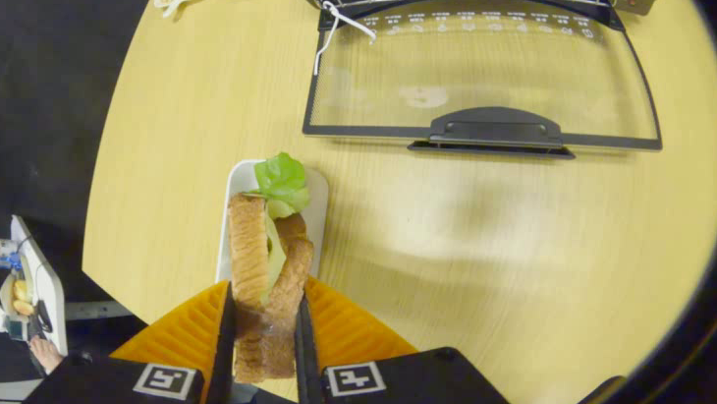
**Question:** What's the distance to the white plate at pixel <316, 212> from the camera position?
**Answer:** roughly 25.1 cm

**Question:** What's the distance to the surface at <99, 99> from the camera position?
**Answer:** roughly 64.0 cm

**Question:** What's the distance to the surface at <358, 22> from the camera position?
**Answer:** roughly 26.4 cm

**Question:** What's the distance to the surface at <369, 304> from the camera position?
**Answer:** roughly 24.2 cm

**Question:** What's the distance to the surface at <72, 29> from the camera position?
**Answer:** roughly 46.0 cm

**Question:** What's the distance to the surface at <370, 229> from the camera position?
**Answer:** roughly 25.0 cm

